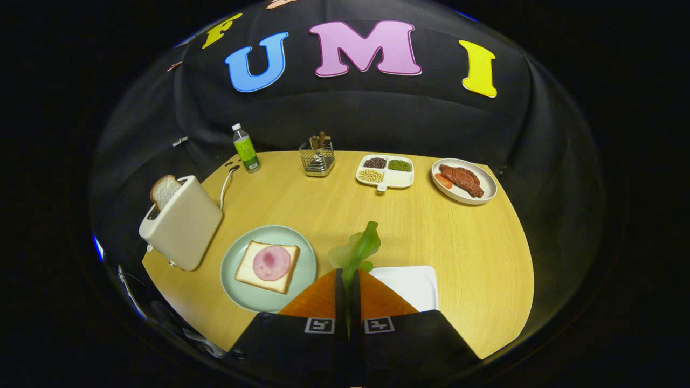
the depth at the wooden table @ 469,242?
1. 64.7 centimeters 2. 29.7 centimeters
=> 2.
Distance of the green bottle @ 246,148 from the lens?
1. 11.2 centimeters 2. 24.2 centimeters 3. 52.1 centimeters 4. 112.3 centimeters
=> 3.
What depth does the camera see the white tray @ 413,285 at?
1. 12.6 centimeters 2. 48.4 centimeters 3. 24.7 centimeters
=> 3.
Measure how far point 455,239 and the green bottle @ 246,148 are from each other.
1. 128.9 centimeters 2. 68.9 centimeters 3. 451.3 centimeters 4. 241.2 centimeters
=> 2.
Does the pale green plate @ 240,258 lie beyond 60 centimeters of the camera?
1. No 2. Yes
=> 1.
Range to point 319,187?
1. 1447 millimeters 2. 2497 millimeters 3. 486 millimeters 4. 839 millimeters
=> 3.
